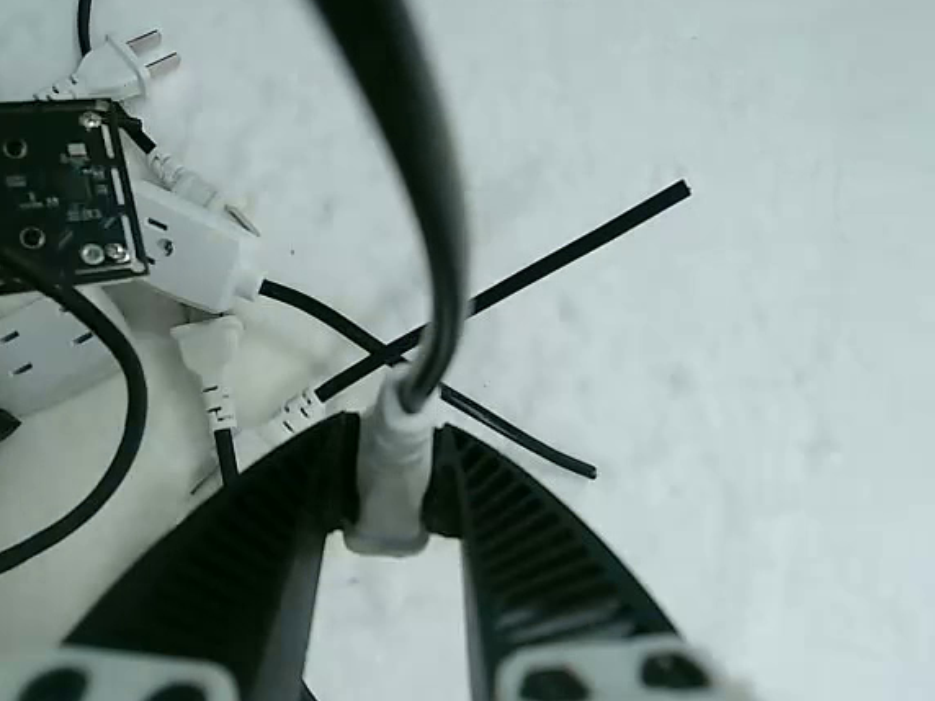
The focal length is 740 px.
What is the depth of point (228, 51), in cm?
28.8
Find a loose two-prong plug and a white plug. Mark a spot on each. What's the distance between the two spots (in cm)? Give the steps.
Loose two-prong plug: pixel (120, 71), depth ≈ 27.2 cm
White plug: pixel (388, 486), depth ≈ 12.4 cm
Gap in the image plane ≈ 15.8 cm
Depth gap = 27.2 - 12.4 = 14.8 cm
Straight-line distance = sqrt(gap in the image plane^2 + depth gap^2) = sqrt(15.8^2 + 14.8^2) = 21.6 cm
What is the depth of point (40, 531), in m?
0.248
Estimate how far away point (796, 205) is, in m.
0.275
